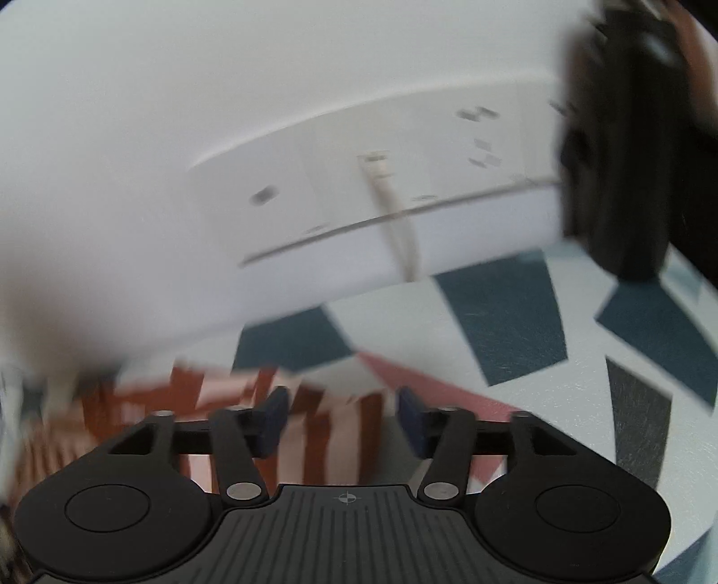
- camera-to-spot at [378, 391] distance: 214 mm.
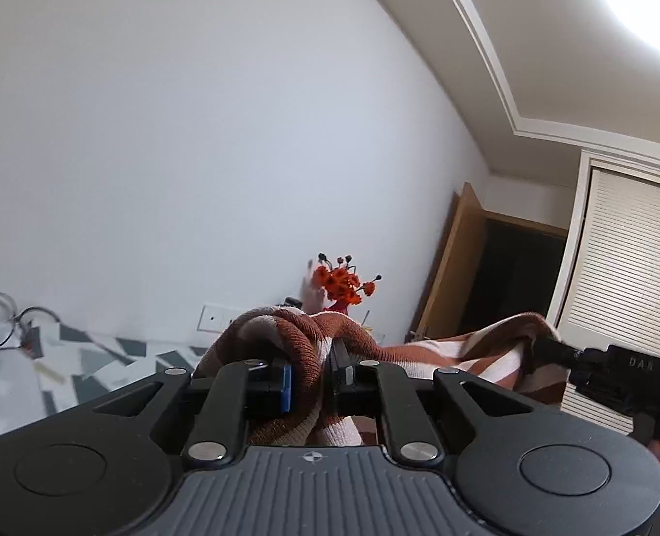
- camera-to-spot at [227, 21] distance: 885 mm.
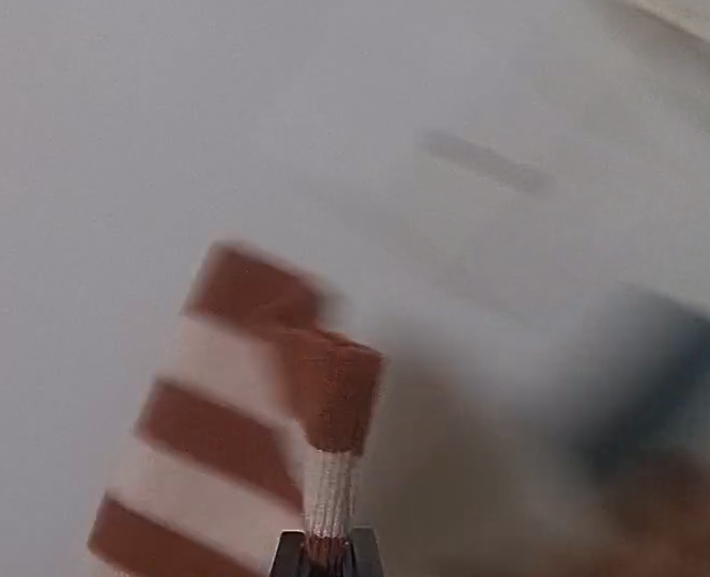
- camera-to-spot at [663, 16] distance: 256 mm.
